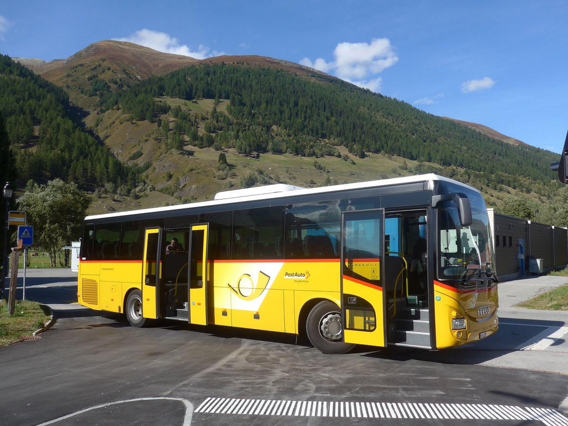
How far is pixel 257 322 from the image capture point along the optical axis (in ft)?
32.1

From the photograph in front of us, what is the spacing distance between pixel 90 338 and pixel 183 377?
509 cm

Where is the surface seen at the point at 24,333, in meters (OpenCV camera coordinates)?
(-6.42, 2.99, 11.44)

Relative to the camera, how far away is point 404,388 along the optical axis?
632 centimetres

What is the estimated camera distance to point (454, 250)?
7523mm

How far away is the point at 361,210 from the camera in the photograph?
8.27 metres

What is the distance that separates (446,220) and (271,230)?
11.8 feet

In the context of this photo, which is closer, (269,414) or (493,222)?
(269,414)

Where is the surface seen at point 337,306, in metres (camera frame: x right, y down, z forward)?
(0.98, 1.72, 8.53)

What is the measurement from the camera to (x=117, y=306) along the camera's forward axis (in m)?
13.5

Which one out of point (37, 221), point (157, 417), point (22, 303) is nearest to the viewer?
point (157, 417)

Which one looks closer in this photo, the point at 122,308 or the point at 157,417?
the point at 157,417

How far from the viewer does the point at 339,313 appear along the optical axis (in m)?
8.52

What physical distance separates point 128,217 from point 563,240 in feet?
143

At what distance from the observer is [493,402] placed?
224 inches

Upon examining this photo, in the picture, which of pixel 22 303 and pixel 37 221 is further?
pixel 37 221

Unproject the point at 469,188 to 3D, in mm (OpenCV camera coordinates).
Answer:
(3432, -450, 8547)

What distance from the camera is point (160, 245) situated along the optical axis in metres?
12.1

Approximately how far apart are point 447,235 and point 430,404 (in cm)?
286

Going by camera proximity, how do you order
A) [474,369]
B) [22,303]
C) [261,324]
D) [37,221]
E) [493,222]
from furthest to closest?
[37,221], [493,222], [22,303], [261,324], [474,369]

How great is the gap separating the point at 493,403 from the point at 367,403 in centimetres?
154

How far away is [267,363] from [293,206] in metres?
3.10

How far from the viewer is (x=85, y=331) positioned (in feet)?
40.0
